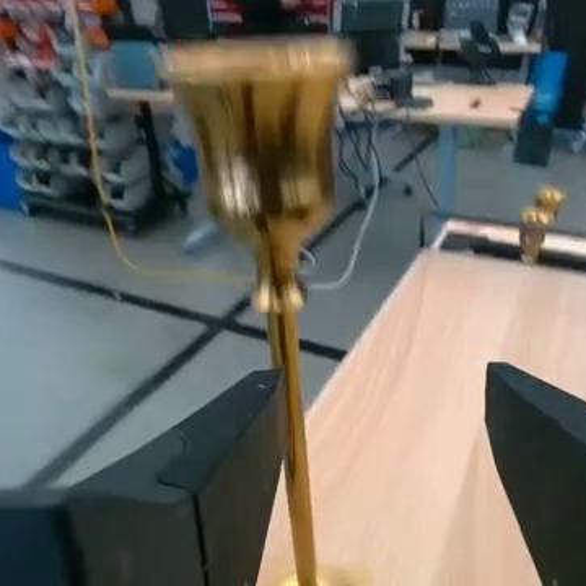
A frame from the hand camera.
Input: How should the TCP move vertically in its camera image, up or down, to point straight at the gold cup at <256, 87>?
Output: Up.
Input: Give the horizontal offset in the image from the fingertips to the gold cup at <256, 87>. Measure in centimeters. Roughly is fine. Spell it out.
Output: Two centimetres left.
Input: How far off is the gold cup at <256, 87> from whoever took this picture? Measure in centimeters. Roughly is fine. Spell it out.
Output: Eight centimetres.
